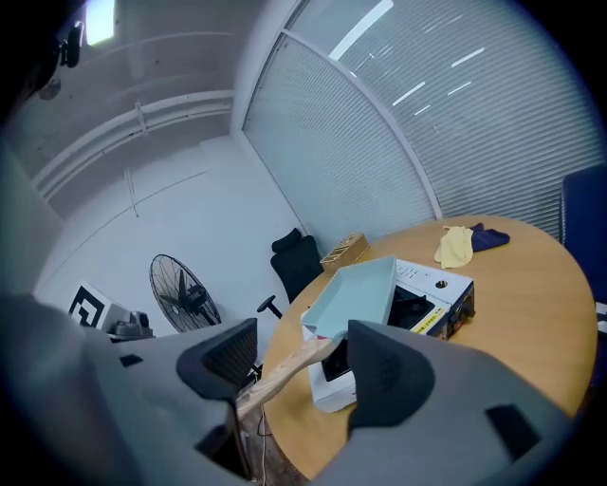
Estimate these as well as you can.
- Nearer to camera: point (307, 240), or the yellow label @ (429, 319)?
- The yellow label @ (429, 319).
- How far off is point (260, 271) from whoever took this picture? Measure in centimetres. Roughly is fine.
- 132 cm.
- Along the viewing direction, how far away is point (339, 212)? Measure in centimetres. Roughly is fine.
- 100 cm.
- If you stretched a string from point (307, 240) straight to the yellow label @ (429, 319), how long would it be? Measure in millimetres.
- 1179 mm.
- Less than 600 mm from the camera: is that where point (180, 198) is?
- No.
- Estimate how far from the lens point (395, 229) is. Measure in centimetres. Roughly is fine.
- 76 cm.
